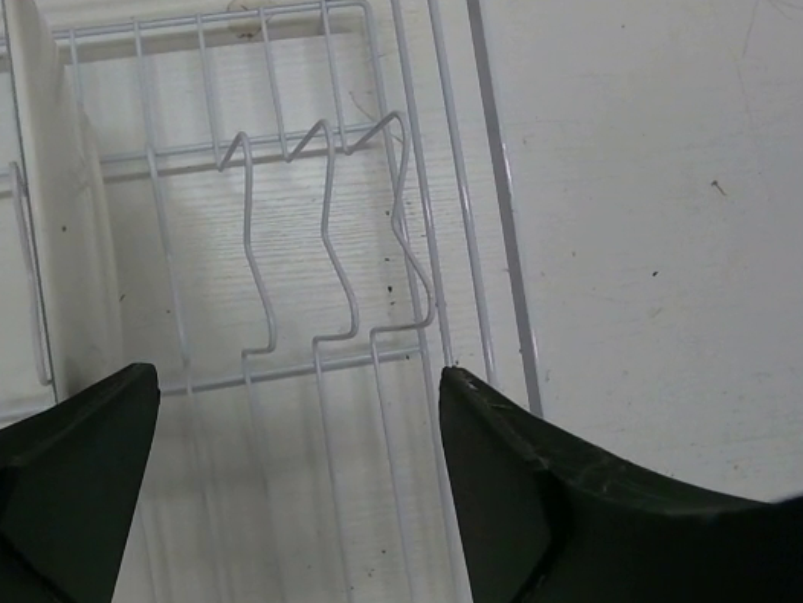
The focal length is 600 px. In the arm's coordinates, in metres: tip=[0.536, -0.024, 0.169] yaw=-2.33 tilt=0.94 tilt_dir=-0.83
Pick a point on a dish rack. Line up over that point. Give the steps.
Dish rack: pixel (328, 261)
Spot straight below the gripper: (278, 362)
Gap right in the image ≈ 0.025 m
Gap up in the image ≈ 0.052 m
Image right, in the arm's axes = (cos(yaw), sin(yaw)) = (cos(-2.33), sin(-2.33)) = (-0.688, -0.725)
Image up, in the arm's axes = (-sin(yaw), cos(yaw)) = (0.725, -0.688)
Move = gap right × image right + gap up × image up = 0.025 × (-0.688, -0.725) + 0.052 × (0.725, -0.688) = (0.020, -0.054) m
New position = tip + move = (0.536, -0.024) + (0.020, -0.054) = (0.556, -0.078) m
Length of the move = √(0.020² + (-0.054)²) = 0.058 m
Lined up to begin with (within 0.02 m)? 0.058 ≥ 0.02, so no
